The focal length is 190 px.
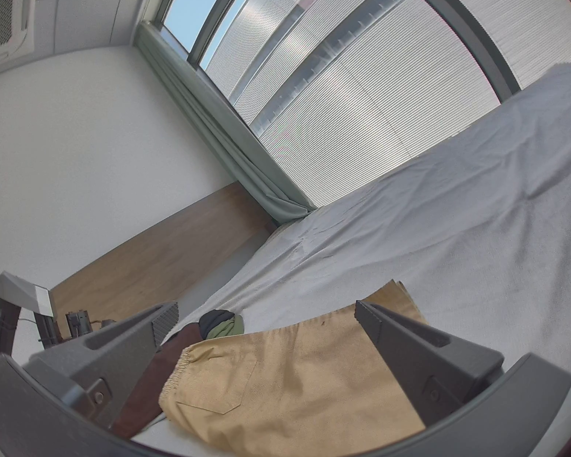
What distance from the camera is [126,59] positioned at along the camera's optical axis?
38.00 inches

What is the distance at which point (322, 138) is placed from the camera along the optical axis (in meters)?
1.042

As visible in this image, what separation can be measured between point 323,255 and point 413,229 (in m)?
0.262

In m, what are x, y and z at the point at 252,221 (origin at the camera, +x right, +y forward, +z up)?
(-0.230, 1.317, 0.046)

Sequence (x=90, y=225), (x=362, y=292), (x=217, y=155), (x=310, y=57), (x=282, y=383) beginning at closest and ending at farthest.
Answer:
(x=282, y=383), (x=362, y=292), (x=90, y=225), (x=310, y=57), (x=217, y=155)

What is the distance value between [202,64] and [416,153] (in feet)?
5.536

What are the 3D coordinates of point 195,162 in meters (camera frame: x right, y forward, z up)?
(-0.632, 1.206, 0.458)

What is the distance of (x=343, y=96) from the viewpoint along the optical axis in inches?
34.25

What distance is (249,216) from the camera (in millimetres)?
1317

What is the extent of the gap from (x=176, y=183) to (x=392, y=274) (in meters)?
1.222

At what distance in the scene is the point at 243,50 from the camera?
37.46 inches

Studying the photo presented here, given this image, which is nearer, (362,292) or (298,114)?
(362,292)

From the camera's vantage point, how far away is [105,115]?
81.5cm

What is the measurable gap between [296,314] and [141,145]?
4.379ft

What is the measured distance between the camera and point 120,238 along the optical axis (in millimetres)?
780

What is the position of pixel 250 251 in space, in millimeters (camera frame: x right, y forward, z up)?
(-228, 1229, -151)

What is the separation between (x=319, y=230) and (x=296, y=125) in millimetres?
691

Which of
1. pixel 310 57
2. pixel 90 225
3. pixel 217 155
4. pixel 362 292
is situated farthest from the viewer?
pixel 217 155

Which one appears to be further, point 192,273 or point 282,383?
point 192,273

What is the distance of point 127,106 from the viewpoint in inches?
36.76

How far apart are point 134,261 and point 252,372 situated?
2.780ft

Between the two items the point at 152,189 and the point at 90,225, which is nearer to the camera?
the point at 90,225

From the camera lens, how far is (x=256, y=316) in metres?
0.487
